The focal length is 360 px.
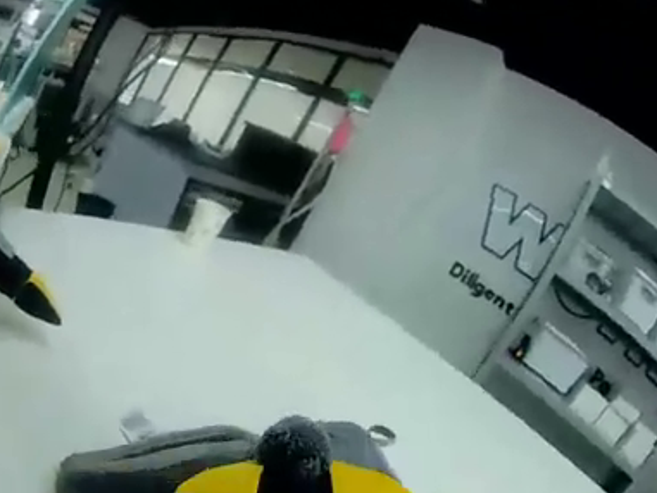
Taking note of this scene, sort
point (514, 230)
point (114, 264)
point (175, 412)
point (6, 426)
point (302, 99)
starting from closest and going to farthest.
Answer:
point (6, 426), point (175, 412), point (114, 264), point (514, 230), point (302, 99)

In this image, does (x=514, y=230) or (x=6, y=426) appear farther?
(x=514, y=230)

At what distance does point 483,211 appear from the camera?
2436 millimetres

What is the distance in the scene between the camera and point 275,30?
4085 mm

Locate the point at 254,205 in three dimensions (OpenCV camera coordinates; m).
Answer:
(-0.539, -0.305, 2.647)

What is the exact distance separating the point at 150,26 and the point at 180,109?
226.3 cm

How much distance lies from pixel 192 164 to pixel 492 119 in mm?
2095

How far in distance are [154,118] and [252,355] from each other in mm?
3399

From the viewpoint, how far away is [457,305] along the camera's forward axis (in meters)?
2.45

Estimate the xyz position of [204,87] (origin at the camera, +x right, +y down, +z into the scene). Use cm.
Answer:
(-164.1, -228.5, 455.4)

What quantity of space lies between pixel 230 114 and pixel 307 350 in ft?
14.16

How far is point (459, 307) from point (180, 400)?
7.955 feet

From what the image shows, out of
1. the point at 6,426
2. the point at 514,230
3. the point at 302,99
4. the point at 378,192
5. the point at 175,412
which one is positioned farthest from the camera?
the point at 302,99

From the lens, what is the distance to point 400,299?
8.624 ft

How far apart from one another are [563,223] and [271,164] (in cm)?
258.3

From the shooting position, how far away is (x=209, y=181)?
2130 mm

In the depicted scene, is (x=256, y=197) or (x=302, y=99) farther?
(x=302, y=99)

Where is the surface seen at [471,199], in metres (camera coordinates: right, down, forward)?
(1.027, -0.359, 2.473)

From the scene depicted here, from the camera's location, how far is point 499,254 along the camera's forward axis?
2363mm

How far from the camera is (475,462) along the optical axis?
0.45 metres

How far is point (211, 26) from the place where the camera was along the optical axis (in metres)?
4.70

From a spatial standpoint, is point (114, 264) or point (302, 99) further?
point (302, 99)

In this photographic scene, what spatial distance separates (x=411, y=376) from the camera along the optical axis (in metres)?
0.64
